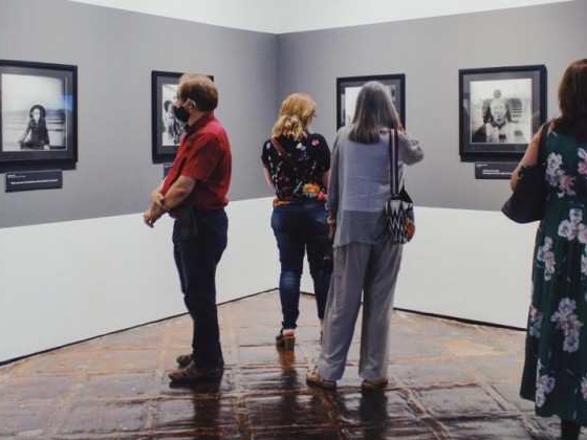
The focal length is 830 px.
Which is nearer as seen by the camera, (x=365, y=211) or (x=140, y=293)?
(x=365, y=211)

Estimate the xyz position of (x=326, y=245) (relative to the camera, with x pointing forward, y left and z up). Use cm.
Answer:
(603, -24, -19)

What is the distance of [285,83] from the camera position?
888cm

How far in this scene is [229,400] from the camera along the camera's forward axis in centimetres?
530

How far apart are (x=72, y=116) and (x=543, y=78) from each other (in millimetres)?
3898

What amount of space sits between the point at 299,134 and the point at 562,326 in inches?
92.6

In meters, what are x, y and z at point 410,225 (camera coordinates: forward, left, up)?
(5.01, -0.70, -0.03)

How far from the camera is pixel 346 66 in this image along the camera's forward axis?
8312 mm

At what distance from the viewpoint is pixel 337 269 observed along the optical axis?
5.25 meters

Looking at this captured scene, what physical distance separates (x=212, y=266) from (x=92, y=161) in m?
1.94

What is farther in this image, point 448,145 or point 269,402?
point 448,145

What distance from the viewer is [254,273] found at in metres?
8.71

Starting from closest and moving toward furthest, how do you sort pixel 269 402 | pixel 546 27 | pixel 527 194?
pixel 527 194 < pixel 269 402 < pixel 546 27

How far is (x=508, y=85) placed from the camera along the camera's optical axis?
23.6 feet

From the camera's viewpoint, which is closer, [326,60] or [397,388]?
[397,388]

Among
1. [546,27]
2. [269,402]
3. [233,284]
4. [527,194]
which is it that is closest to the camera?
[527,194]

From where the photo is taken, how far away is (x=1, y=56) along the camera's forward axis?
6.00 meters

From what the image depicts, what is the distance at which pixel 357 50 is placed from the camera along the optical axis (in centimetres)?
821

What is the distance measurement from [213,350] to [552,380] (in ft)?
7.69

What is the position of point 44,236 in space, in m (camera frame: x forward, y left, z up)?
(6.39, 1.93, -0.13)

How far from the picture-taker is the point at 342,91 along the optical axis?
27.3ft

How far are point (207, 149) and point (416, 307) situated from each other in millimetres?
3553

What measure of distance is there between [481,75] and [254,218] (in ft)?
9.02
